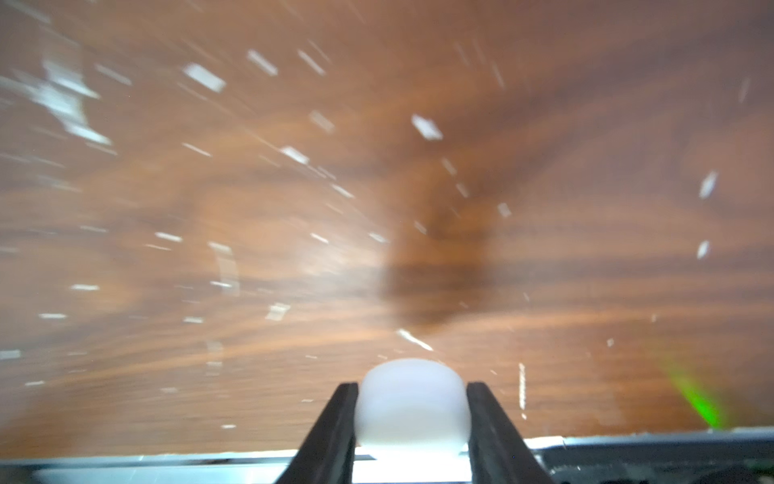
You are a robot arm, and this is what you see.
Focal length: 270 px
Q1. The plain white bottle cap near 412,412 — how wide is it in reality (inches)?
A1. 1.4 inches

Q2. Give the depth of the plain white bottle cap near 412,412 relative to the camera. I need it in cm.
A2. 8.0 centimetres

